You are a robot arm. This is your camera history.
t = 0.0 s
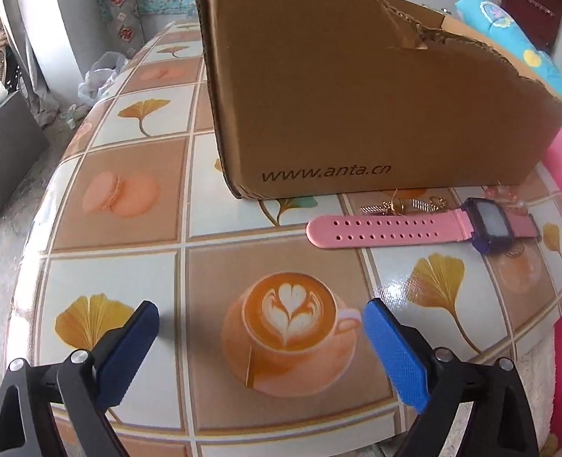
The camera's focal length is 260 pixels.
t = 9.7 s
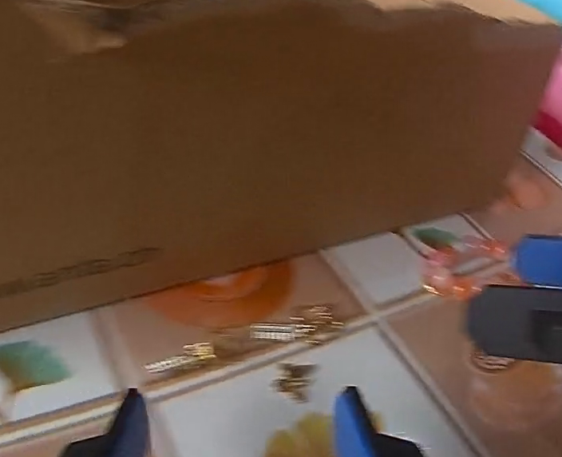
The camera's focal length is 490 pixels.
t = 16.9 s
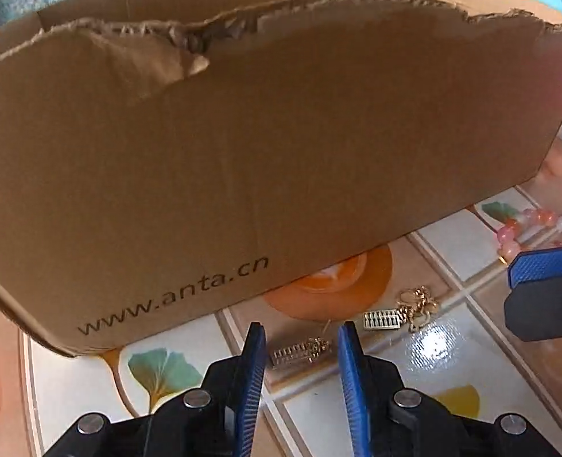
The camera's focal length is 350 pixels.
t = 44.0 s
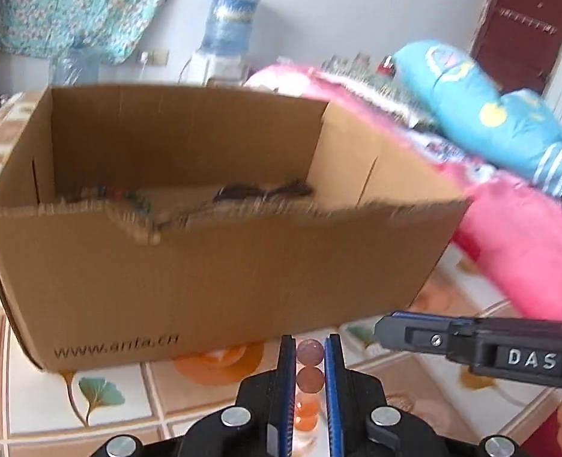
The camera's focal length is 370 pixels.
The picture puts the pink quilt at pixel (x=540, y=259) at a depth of 364 millimetres.
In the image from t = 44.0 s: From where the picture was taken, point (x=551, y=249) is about 392 millimetres away.
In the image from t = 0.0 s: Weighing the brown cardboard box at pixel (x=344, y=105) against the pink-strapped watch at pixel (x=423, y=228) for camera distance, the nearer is the brown cardboard box.
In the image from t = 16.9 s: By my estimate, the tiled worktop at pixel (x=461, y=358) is 119 millimetres from the camera.
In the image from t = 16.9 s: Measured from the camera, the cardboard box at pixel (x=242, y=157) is 91 millimetres away.
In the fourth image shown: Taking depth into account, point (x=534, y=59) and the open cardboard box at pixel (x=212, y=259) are 3129 millimetres apart.
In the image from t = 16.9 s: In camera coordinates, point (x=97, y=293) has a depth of 101 millimetres.
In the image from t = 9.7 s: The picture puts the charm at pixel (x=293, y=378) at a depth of 160 millimetres.
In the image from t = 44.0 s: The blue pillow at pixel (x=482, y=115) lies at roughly 664 millimetres from the camera.
